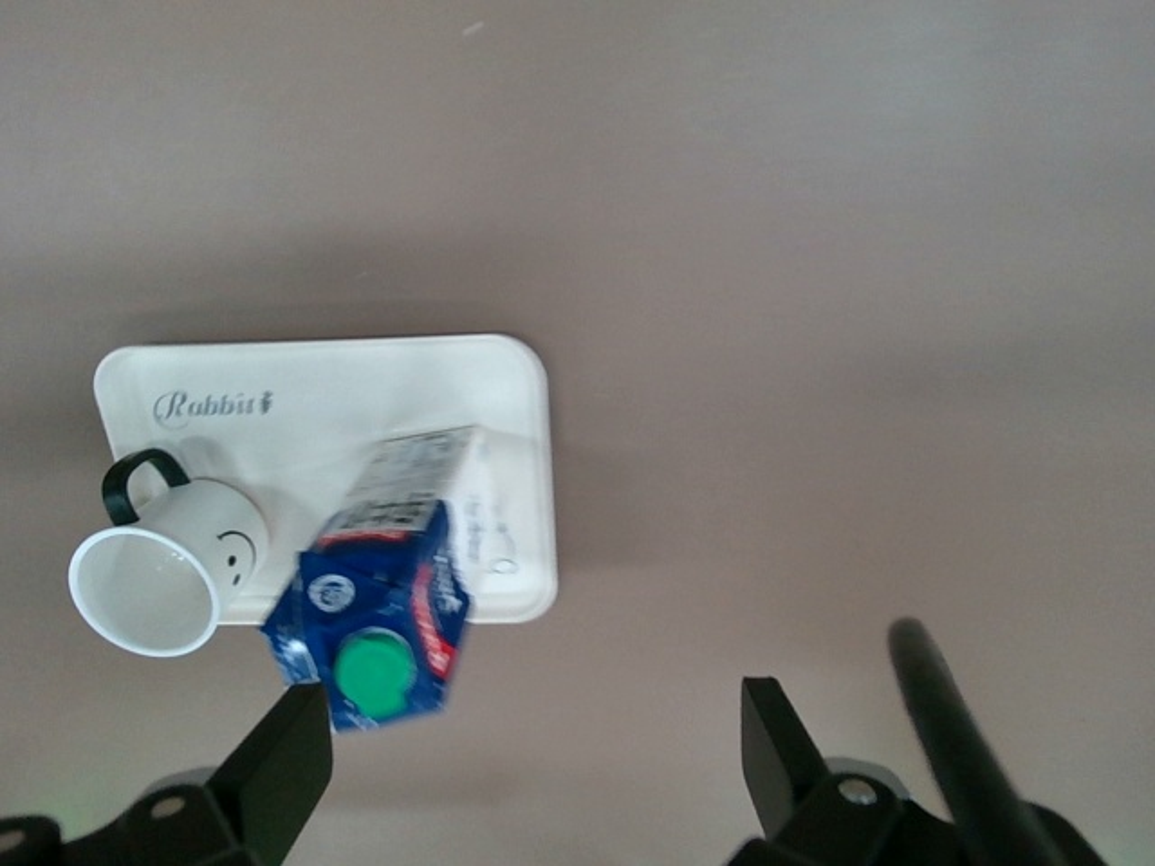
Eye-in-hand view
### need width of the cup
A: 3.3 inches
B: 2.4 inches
A: 3.3 inches

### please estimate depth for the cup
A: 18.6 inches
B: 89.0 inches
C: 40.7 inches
A: 18.6 inches

